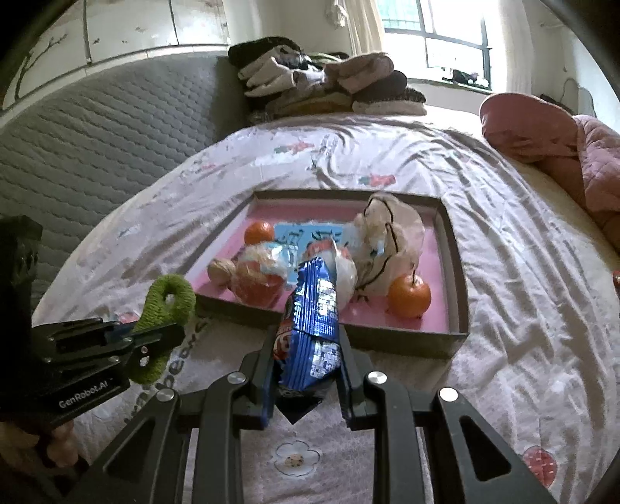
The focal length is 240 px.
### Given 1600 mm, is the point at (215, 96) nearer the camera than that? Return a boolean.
true

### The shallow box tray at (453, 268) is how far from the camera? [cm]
around 21.3 cm

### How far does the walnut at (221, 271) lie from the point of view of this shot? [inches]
around 9.9 in

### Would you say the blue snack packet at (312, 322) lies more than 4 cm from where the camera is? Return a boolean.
true

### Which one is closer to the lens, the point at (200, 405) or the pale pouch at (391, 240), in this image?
the point at (200, 405)

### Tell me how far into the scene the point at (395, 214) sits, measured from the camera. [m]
around 0.226 m

